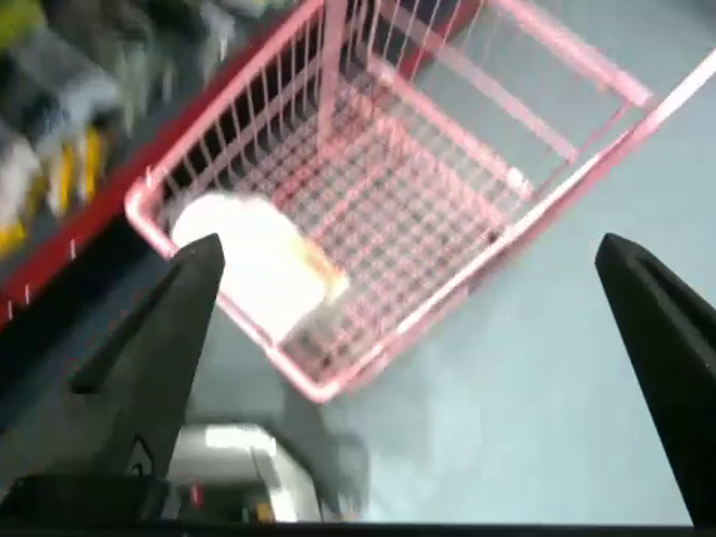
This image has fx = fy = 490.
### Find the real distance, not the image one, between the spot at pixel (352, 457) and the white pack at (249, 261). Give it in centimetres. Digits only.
76.2

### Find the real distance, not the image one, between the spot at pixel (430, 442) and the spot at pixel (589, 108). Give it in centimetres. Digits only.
104.9

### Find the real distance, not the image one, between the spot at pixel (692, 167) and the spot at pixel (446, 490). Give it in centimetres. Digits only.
107.9

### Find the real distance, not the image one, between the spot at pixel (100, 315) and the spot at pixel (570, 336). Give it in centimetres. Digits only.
113.2

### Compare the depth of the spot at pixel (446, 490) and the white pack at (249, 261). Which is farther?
spot at pixel (446, 490)

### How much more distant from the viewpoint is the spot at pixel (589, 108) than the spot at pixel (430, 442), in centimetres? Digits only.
25.4

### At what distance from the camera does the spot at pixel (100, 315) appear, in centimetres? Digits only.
114.2

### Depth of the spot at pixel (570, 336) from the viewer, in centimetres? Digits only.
121.5

